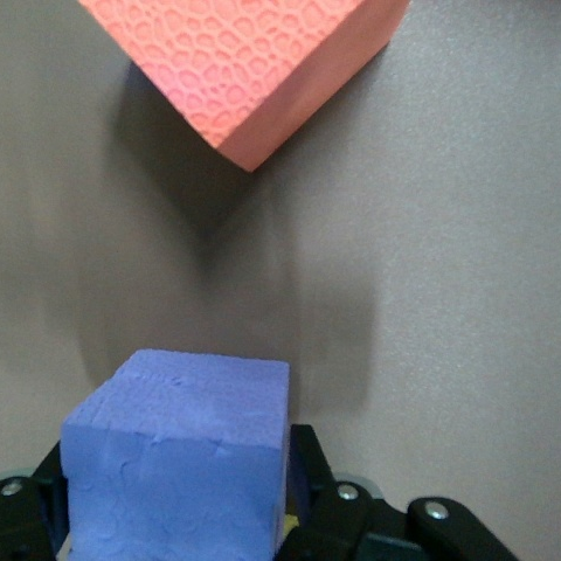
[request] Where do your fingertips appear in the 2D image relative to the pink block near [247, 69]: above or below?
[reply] Below.
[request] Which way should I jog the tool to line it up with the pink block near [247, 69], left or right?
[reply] Right.
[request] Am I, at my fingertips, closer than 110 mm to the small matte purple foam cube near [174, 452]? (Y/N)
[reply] Y.
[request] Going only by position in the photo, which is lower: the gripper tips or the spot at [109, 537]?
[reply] The spot at [109, 537].
